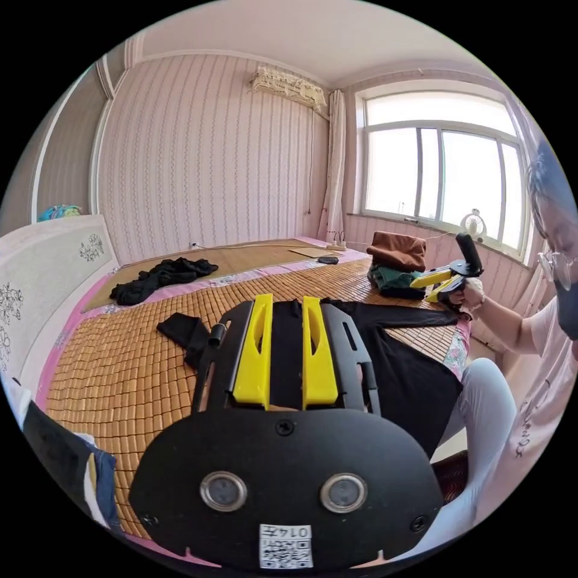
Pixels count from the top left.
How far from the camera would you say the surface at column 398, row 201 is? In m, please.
about 1.75 metres

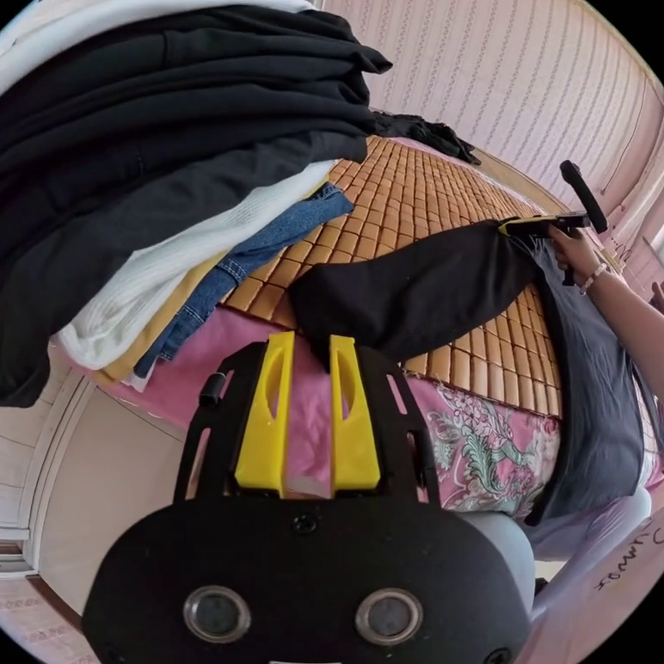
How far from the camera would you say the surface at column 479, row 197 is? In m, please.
about 0.52 metres

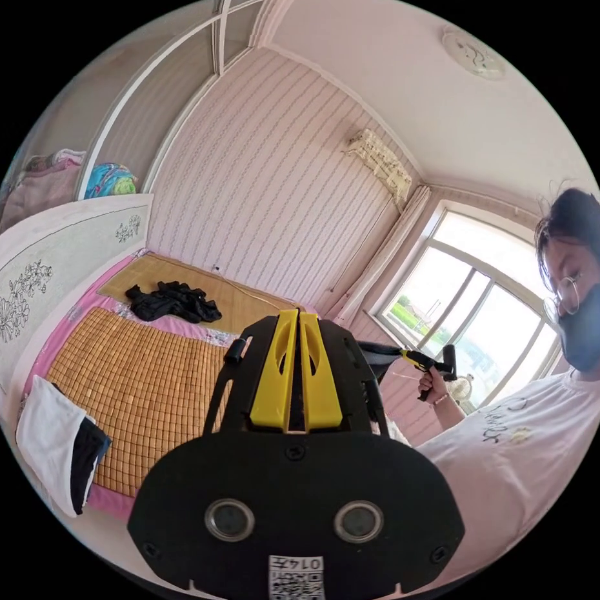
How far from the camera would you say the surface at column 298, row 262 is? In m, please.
about 2.28 metres

